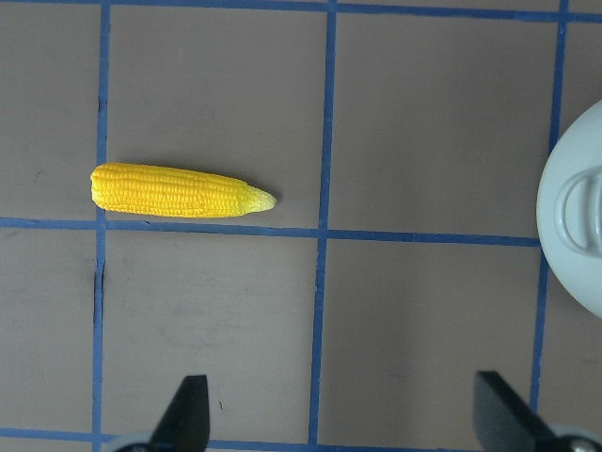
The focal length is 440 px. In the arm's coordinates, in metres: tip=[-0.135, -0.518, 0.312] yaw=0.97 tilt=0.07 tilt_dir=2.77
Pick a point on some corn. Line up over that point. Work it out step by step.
Corn: at (124, 187)
Spot straight below the gripper: (320, 270)
Gap right in the image ≈ -0.190 m
Gap up in the image ≈ 0.089 m
Image right, in the arm's axes = (cos(yaw), sin(yaw)) = (cos(0.97), sin(0.97)) = (0.565, 0.825)
Image up, in the arm's axes = (-sin(yaw), cos(yaw)) = (-0.825, 0.565)
Move = gap right × image right + gap up × image up = -0.190 × (0.565, 0.825) + 0.089 × (-0.825, 0.565) = (-0.181, -0.106) m
Target = tip + move = (-0.135, -0.518) + (-0.181, -0.106) = (-0.316, -0.624) m
Length of the move = √((-0.181)² + (-0.106)²) = 0.210 m
Lined up to begin with (within 0.02 m)? 0.210 ≥ 0.02, so no
